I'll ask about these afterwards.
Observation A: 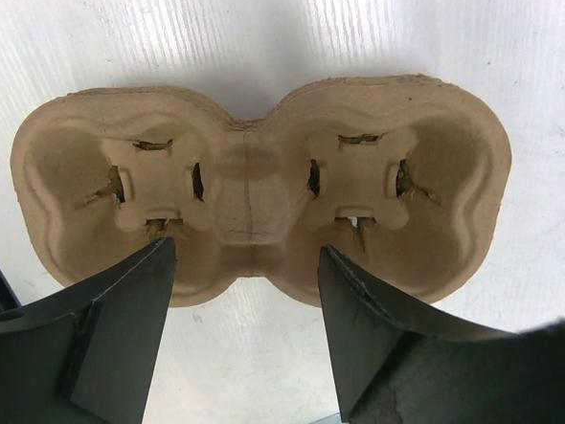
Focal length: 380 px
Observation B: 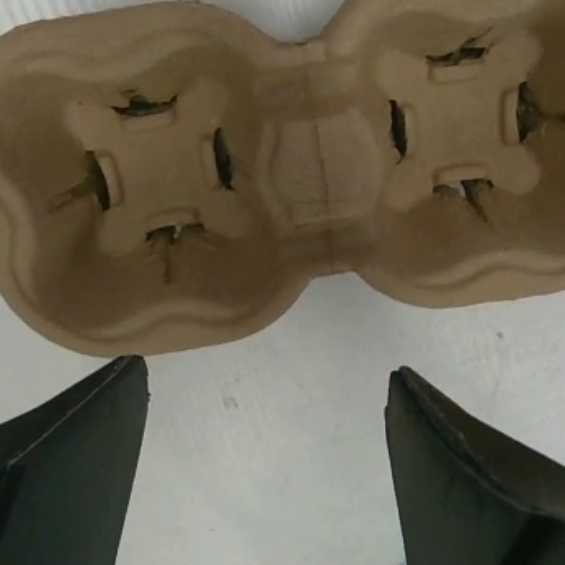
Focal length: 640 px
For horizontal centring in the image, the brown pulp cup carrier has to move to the right.
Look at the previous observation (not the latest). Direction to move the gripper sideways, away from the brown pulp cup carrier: left.
